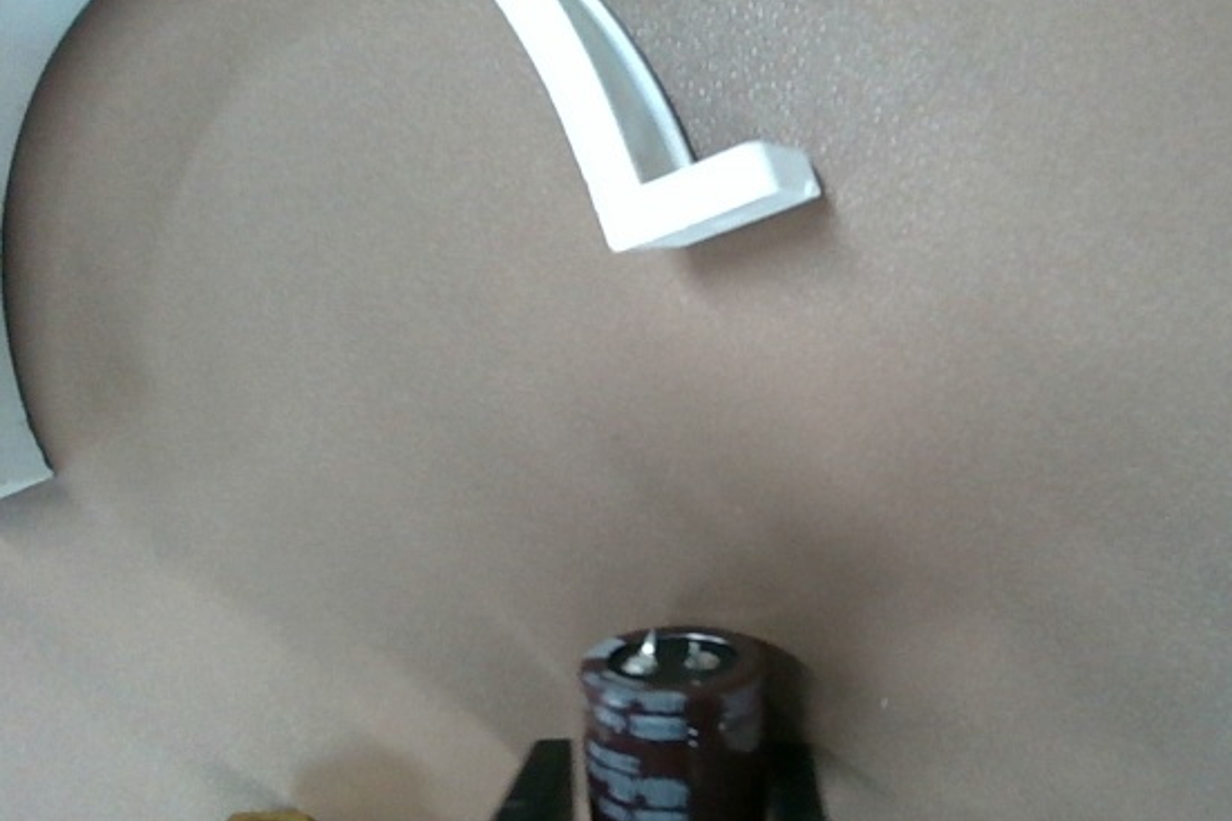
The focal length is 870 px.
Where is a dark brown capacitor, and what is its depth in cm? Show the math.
Position in the image: (674, 694)
Opposite edges: (589, 789), (763, 789)
Size in the image = 763 - 589 = 174 px
Real size ≈ 2.8 cm
Depth = focal length · real size / size in the image = 870 · 2.8 / 174 = 14.0 cm
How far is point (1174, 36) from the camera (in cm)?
11.9
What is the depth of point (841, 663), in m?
0.15
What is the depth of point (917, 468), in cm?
14.0
